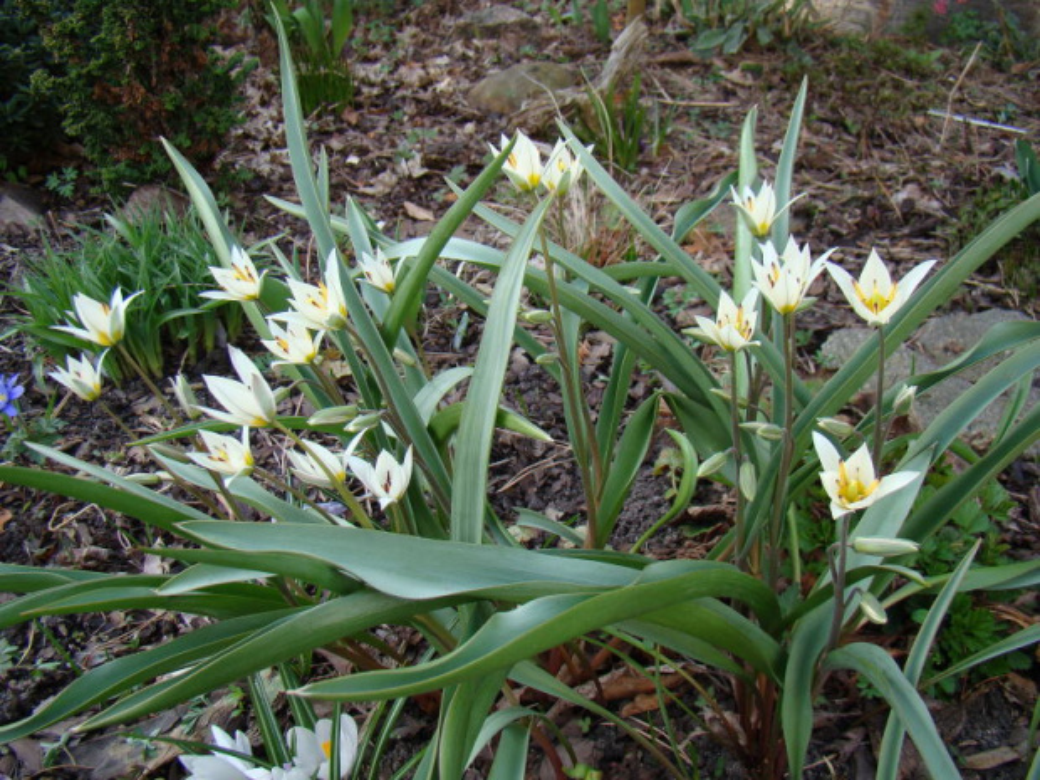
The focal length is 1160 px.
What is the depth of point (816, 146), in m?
1.253
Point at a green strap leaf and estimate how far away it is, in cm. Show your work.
Pixel: (488, 388)
Edge pixels: (455, 539), (539, 203)
Apparent span = √((539 - 455)² + (539 - 203)²) = 346 px
True span ≈ 17.4 cm
Distance = focal length · true span / apparent span = 1160 · 17.4 / 346 = 58.3 cm
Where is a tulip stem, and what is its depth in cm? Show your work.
Pixel: (576, 405)
Edge pixels: (542, 227), (596, 546)
Apparent span = √((596 - 542)² + (546 - 227)²) = 324 px
True span ≈ 18.6 cm
Distance = focal length · true span / apparent span = 1160 · 18.6 / 324 = 66.6 cm
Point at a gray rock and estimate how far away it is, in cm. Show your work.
Pixel: (519, 86)
Edge pixels: (468, 101), (572, 71)
Apparent span = √((572 - 468)² + (101 - 71)²) = 108 px
True span ≈ 13.1 cm
Distance = focal length · true span / apparent span = 1160 · 13.1 / 108 = 140.7 cm
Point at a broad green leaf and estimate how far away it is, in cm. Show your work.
Pixel: (530, 633)
Edge pixels: (302, 693), (759, 582)
Apparent span = √((759 - 302)² + (693 - 582)²) = 470 px
True span ≈ 19.2 cm
Distance = focal length · true span / apparent span = 1160 · 19.2 / 470 = 47.4 cm
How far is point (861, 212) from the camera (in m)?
1.148
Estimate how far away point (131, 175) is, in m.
1.172
